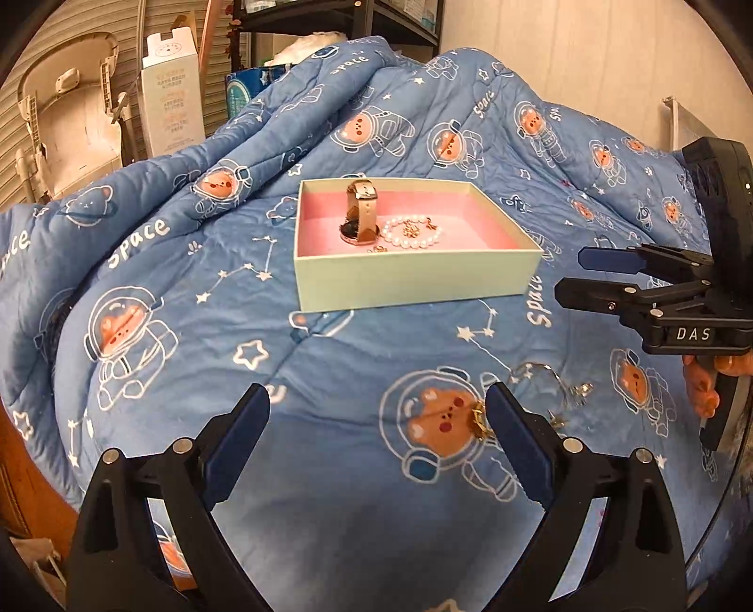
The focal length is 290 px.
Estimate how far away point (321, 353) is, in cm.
18.1
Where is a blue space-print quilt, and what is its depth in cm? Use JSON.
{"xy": [367, 498], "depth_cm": 11.7}
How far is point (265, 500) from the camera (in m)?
0.11
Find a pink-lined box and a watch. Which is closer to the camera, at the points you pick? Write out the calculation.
Pink-lined box: pixel (482, 255), depth ≈ 20.2 cm
Watch: pixel (359, 230), depth ≈ 26.1 cm
Comparison: 20.2 < 26.1
Answer: pink-lined box
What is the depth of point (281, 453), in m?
0.13
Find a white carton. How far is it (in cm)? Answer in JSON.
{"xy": [179, 120], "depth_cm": 36.8}
